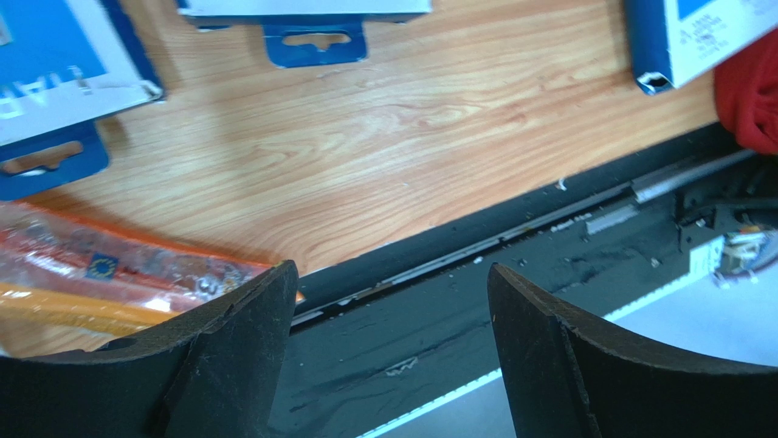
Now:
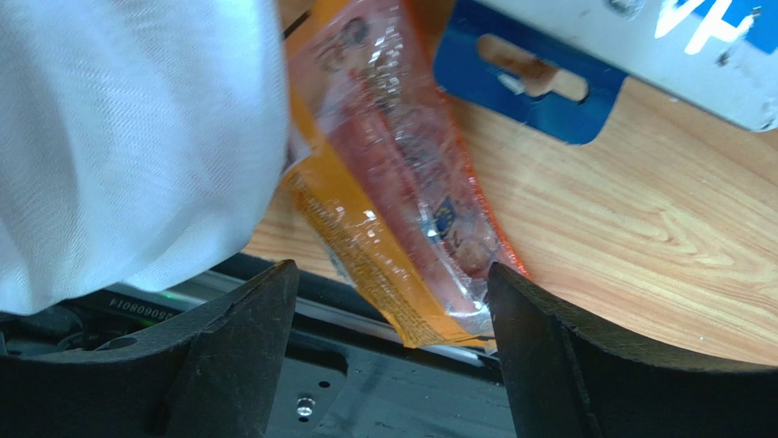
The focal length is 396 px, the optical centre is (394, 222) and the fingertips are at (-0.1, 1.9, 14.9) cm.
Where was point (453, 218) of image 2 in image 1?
[115, 261]
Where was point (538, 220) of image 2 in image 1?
[200, 208]
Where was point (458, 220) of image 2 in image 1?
[122, 259]
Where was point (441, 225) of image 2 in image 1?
[103, 270]
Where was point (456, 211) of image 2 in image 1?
[114, 256]
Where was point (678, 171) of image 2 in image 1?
[233, 123]
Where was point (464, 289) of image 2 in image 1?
[181, 292]
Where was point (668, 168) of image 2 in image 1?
[226, 126]
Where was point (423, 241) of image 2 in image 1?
[99, 284]
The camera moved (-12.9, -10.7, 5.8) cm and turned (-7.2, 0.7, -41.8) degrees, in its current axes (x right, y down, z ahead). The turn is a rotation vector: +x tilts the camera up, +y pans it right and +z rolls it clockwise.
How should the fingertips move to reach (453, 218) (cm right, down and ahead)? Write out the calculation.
Match in image 1: (115, 261)
Lens distortion: small
Corrected for the turn = (115, 261) rotated by (7.2, -0.7, 41.8) degrees = (165, 11)
Parallax in x = 165 − 453 = -288 px
Pixels from centre = 165 − 394 = -229 px
Depth = (focal length × move right − pixels from centre × move ahead) ÷ parallax = (396 × (-12.9) − (-229) × 5.8) ÷ (-288) = (-5108.4 − (-1328.2)) ÷ (-288) = -3780.2 ÷ (-288) = 13.1 cm
Right of the camera = (x − centre x) × depth ÷ focal length = (453 − 394) × 13.1 ÷ 396 = 2.0 cm
Down from the camera = (y − centre y) × depth ÷ focal length = (218 − 222) × 13.1 ÷ 396 = -0.1 cm
Offset = (right, down, depth) − fingertips = (2.0, -0.1, 13.1) − (-0.1, 1.9, 14.9) = (2.1, -2.0, -1.8) cm
Between the fingers? no
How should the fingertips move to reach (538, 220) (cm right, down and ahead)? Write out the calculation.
Match in image 1: (200, 208)
Lens distortion: small
Corrected for the turn = (200, 208) rotated by (7.2, -0.7, 41.8) degrees = (267, 28)
Parallax in x = 267 − 538 = -271 px
Pixels from centre = 267 − 394 = -127 px
Depth = (focal length × move right − pixels from centre × move ahead) ÷ parallax = (396 × (-12.9) − (-127) × 5.8) ÷ (-271) = (-5108.4 − (-736.6)) ÷ (-271) = -4371.8 ÷ (-271) = 16.1 cm
Right of the camera = (x − centre x) × depth ÷ focal length = (538 − 394) × 16.1 ÷ 396 = 5.9 cm
Down from the camera = (y − centre y) × depth ÷ focal length = (220 − 222) × 16.1 ÷ 396 = -0.1 cm
Offset = (right, down, depth) − fingertips = (5.9, -0.1, 16.1) − (-0.1, 1.9, 14.9) = (6.0, -2.0, 1.2) cm
Between the fingers? no
